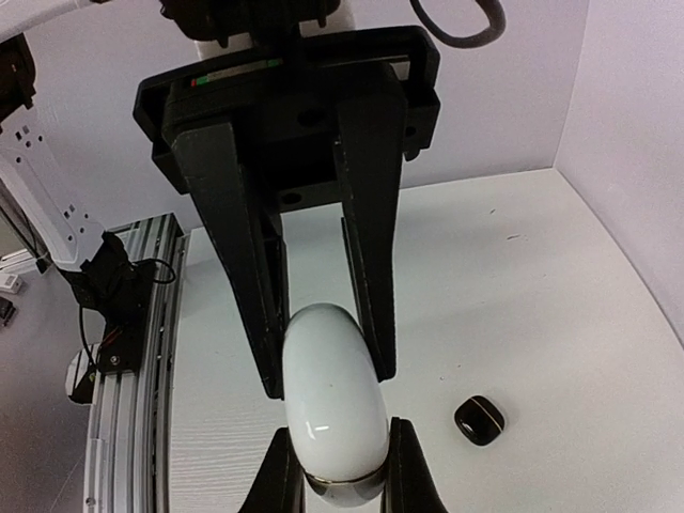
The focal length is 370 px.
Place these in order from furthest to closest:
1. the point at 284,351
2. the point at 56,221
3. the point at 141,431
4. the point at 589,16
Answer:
the point at 589,16
the point at 141,431
the point at 56,221
the point at 284,351

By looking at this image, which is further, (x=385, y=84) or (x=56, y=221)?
(x=56, y=221)

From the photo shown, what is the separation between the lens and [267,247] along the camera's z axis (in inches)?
5.17

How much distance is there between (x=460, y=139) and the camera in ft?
1.904

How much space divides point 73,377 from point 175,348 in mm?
176

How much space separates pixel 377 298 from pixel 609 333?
0.478m

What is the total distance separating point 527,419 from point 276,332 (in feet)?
1.242

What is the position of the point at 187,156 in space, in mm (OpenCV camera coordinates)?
(-41, -28, 94)

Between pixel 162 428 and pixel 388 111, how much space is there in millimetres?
440

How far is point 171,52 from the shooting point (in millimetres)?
411

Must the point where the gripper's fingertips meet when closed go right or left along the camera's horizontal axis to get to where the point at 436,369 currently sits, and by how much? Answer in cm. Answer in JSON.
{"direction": "right", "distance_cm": 12.0}

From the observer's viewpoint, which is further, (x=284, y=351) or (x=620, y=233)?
(x=620, y=233)

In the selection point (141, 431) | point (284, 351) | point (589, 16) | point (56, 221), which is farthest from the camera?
point (589, 16)

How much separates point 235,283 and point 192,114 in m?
0.050

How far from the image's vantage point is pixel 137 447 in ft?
1.180

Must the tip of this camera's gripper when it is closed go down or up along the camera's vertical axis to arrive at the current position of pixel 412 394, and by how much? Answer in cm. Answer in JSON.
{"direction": "down", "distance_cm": 10.3}

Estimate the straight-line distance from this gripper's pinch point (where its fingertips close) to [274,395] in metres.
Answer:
0.021

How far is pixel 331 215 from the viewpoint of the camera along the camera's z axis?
59.6 cm

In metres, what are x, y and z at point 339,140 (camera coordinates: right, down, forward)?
(0.001, -0.032, 0.097)

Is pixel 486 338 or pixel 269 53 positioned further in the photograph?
pixel 486 338

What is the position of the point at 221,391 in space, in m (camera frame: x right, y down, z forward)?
(-0.137, 0.164, 0.413)

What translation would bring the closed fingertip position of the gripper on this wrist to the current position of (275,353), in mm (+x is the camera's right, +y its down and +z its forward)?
(-15, -26, 2)

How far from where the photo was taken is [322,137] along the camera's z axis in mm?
114

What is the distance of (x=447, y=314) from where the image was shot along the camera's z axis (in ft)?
1.482

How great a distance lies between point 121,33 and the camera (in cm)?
36.9

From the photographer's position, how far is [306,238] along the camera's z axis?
0.567 meters

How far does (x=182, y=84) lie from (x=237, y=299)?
0.069 meters
